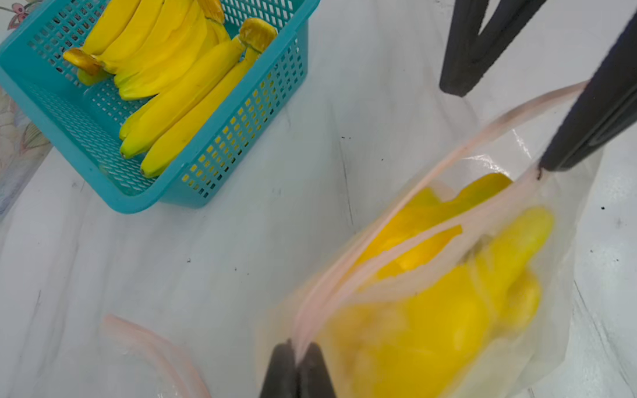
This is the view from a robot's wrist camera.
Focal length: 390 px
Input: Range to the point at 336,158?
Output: approx. 387 mm
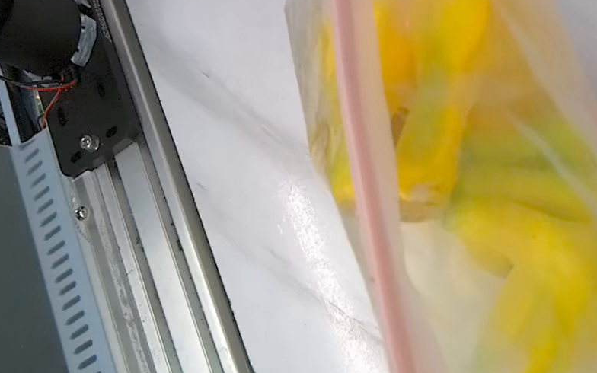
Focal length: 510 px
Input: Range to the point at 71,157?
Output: approx. 433 mm
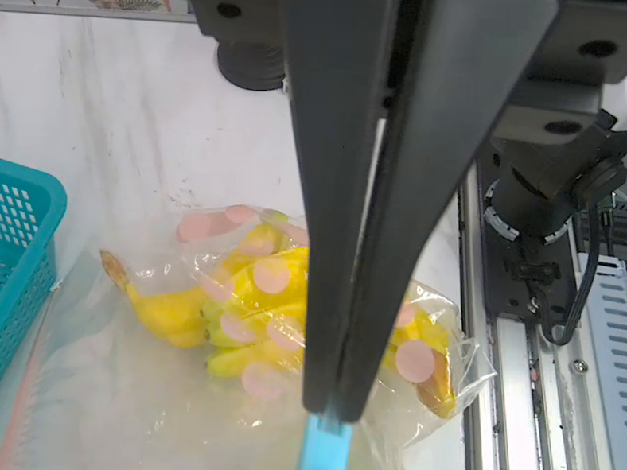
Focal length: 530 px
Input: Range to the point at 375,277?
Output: approx. 96 mm
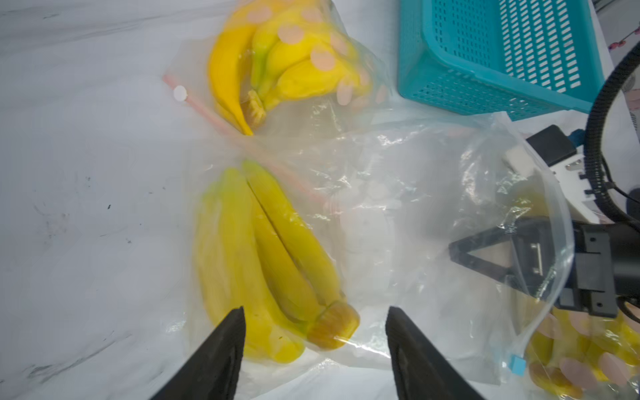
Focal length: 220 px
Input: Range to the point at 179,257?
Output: approx. 229 mm
